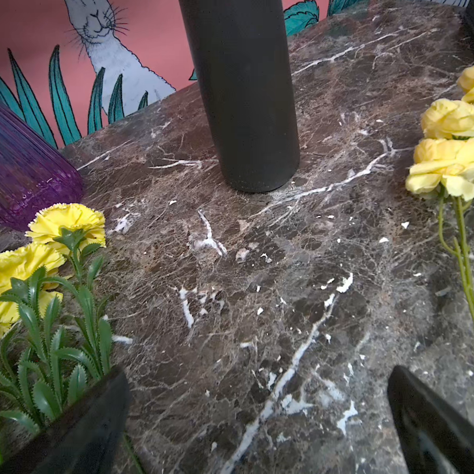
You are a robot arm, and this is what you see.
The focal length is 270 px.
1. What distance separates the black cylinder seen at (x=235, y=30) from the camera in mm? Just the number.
197
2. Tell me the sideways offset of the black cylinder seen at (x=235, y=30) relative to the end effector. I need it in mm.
left: 15
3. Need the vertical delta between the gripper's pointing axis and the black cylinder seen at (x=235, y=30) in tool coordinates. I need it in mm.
up: 122
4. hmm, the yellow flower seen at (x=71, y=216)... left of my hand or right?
left
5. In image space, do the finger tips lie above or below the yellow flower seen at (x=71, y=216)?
below
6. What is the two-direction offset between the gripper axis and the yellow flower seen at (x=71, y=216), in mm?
left: 187; down: 23
